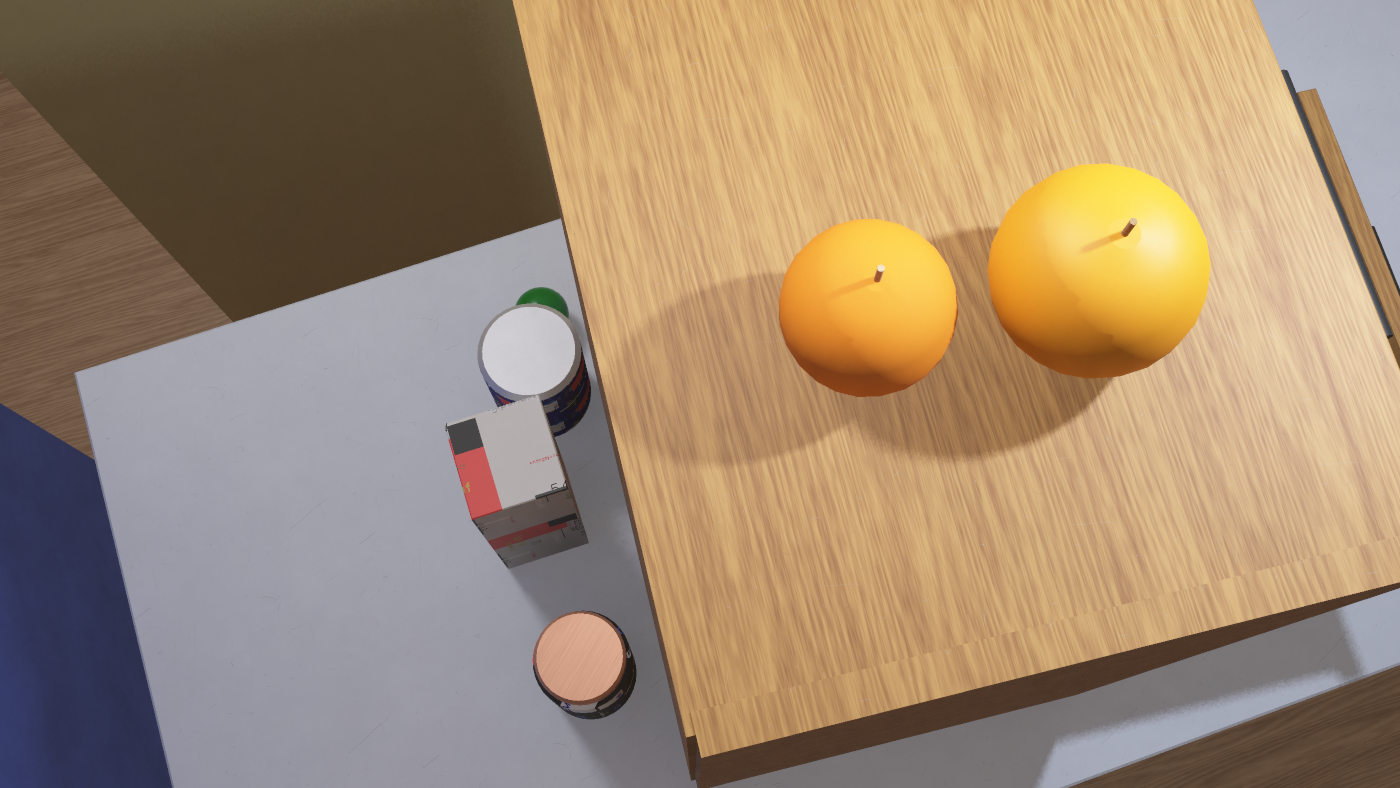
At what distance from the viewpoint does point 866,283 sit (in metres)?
0.490

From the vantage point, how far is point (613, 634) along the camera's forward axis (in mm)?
964

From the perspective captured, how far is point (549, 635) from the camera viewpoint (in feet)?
3.162

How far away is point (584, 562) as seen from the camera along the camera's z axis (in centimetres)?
109.8

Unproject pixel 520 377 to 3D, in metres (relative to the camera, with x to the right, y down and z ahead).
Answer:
(-0.127, -0.012, 1.024)

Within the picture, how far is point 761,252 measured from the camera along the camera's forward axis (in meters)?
0.556

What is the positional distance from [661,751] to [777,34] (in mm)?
629

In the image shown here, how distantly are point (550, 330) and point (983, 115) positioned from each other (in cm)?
51.5

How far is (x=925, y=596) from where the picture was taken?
51.9 centimetres

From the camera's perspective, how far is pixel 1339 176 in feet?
2.915

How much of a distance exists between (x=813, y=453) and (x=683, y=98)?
0.500ft

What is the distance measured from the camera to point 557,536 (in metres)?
1.044

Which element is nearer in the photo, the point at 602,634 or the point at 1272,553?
the point at 1272,553

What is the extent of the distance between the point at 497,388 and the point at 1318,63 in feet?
2.437

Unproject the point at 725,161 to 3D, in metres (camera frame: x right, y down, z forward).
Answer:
(0.010, -0.091, 0.566)

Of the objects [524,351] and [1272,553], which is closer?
[1272,553]

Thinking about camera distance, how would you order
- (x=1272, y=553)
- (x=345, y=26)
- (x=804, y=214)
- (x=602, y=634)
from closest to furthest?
(x=1272, y=553)
(x=804, y=214)
(x=602, y=634)
(x=345, y=26)

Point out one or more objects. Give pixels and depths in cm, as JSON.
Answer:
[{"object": "jar", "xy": [585, 664], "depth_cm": 95.8}]
